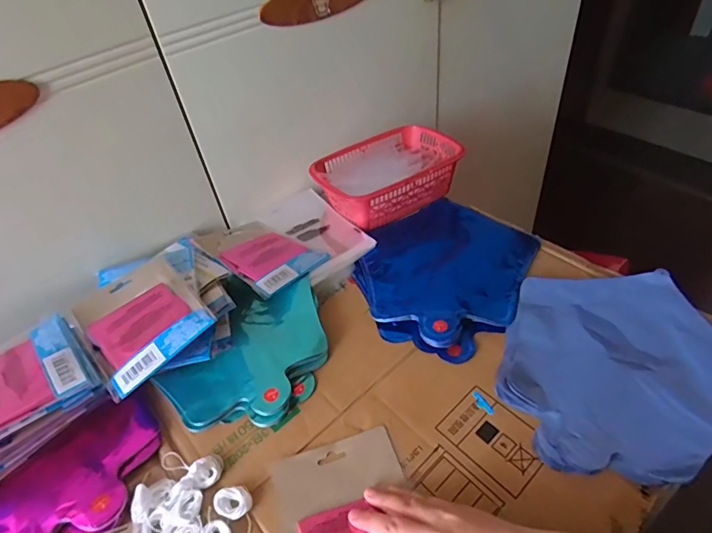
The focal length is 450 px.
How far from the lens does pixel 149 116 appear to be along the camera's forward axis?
64.7 cm

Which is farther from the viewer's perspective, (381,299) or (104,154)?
(104,154)

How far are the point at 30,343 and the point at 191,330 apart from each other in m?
0.17

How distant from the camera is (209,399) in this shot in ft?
1.58

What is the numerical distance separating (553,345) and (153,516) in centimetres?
42.3

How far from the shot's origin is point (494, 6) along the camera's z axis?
3.865 feet

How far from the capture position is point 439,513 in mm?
352

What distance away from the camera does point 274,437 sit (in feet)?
1.47

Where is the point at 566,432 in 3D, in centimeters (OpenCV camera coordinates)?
(19.1, 15.0, 41.0)

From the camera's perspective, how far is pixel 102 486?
0.41 meters

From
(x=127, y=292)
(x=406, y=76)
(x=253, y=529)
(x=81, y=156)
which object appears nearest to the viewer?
(x=253, y=529)

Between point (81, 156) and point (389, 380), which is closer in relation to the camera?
point (389, 380)

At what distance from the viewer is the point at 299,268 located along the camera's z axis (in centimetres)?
59.1

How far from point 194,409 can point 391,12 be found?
25.76 inches

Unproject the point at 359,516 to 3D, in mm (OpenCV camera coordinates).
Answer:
(3, 210, 380)

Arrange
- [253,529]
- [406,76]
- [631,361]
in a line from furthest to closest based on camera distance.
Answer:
[406,76] → [631,361] → [253,529]

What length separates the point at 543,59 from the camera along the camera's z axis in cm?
118.1

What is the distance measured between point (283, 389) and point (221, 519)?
4.95 inches

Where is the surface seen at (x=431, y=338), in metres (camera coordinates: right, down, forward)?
(0.084, 0.079, 0.498)

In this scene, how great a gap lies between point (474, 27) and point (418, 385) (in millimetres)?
1129

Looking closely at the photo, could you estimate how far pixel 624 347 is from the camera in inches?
19.03

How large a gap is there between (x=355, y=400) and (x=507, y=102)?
1179 mm
